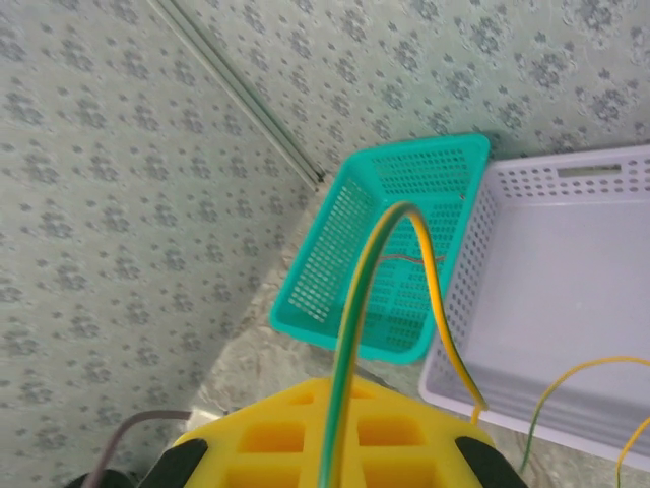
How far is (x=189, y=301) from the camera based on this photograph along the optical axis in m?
0.789

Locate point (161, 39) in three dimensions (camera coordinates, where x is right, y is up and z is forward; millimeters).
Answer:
(-290, 362, 693)

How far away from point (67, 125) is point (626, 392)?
0.808 m

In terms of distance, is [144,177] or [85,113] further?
[144,177]

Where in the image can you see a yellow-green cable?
(371, 254)

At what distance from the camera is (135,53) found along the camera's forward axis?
0.667 metres

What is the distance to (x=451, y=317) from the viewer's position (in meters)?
0.483

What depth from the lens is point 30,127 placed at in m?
0.578

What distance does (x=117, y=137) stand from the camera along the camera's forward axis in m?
0.661

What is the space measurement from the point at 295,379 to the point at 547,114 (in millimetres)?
540

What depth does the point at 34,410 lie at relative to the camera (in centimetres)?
61.7

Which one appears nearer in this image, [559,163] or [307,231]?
[559,163]

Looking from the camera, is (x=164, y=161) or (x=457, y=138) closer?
(x=457, y=138)

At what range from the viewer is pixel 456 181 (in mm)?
642

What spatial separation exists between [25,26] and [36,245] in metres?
0.314

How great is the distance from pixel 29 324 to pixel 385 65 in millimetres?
672

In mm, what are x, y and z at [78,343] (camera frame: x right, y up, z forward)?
(-412, -164, 653)

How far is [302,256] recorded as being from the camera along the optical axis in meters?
0.637
